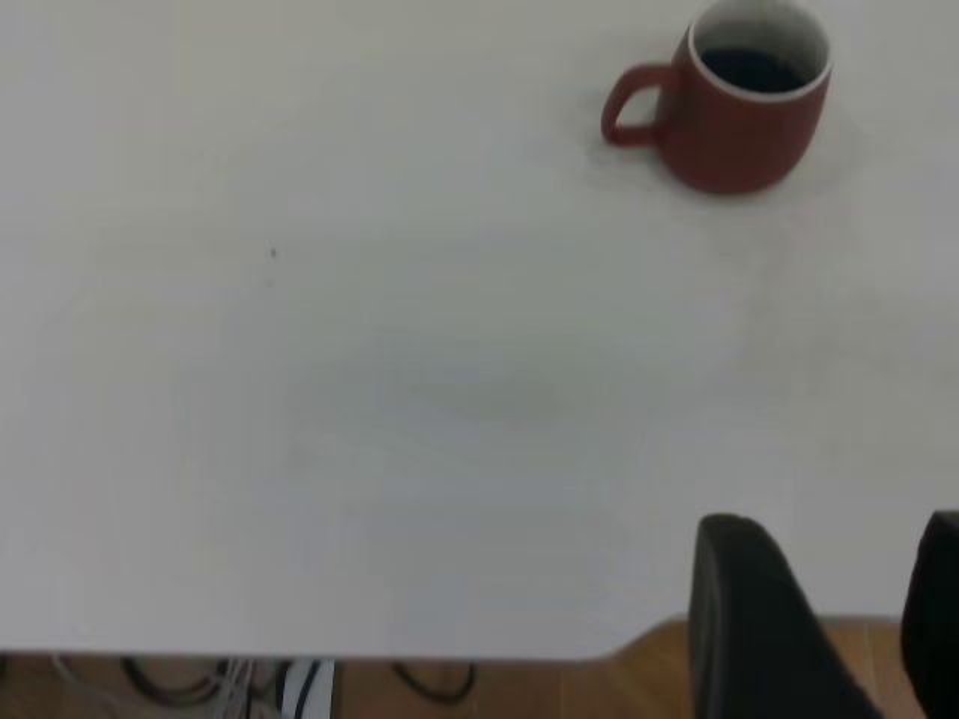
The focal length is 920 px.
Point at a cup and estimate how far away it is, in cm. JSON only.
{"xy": [743, 98], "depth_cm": 49.7}
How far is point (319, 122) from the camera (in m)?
0.59
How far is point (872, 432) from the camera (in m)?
0.50
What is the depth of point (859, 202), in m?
0.57
